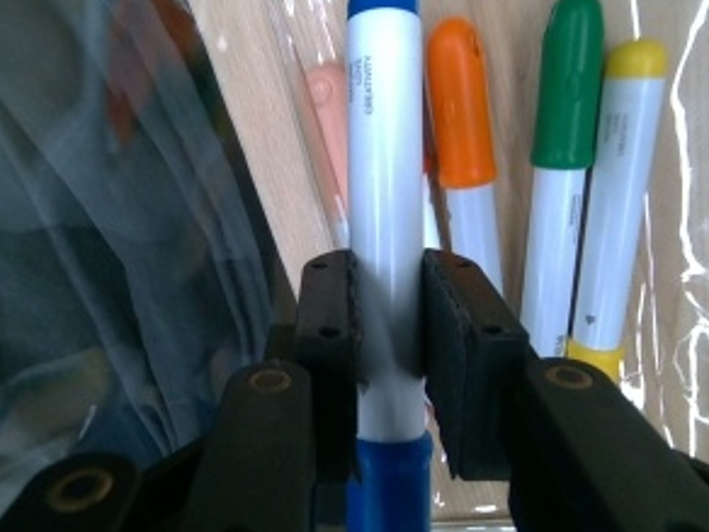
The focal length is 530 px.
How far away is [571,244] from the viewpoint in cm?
15.6

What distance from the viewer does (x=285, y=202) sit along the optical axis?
180 millimetres

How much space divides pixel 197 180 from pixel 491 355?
181 millimetres

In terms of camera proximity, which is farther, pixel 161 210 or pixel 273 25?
pixel 161 210

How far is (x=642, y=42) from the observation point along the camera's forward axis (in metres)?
0.137

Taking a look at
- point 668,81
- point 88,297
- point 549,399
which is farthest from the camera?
point 88,297

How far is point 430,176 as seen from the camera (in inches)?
6.56

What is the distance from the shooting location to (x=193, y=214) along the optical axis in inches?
8.86

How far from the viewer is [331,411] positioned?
7.5 centimetres

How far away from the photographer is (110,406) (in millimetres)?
219

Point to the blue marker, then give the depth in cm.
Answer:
(382, 146), 11.2 cm

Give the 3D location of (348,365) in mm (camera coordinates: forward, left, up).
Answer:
(76, 1, -14)

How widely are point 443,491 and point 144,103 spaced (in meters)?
0.201

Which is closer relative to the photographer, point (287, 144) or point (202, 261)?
point (287, 144)

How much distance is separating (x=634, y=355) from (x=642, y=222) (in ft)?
0.155

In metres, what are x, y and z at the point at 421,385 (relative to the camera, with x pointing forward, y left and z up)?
(0.112, -0.014, -0.025)

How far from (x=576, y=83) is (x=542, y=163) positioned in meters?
0.023

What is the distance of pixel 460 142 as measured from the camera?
0.495 ft
